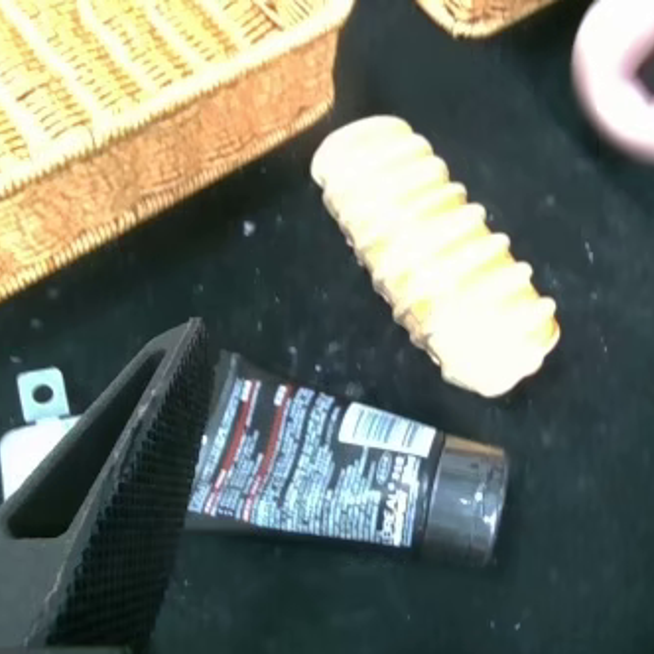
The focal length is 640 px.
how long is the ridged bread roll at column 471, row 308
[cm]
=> around 14.6 centimeters
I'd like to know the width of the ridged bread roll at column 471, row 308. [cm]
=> around 6.2 centimeters
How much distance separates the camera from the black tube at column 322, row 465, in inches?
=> around 9.7 inches
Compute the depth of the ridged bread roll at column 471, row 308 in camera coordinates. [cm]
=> around 27.6 centimeters
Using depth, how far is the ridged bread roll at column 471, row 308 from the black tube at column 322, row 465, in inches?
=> around 3.6 inches
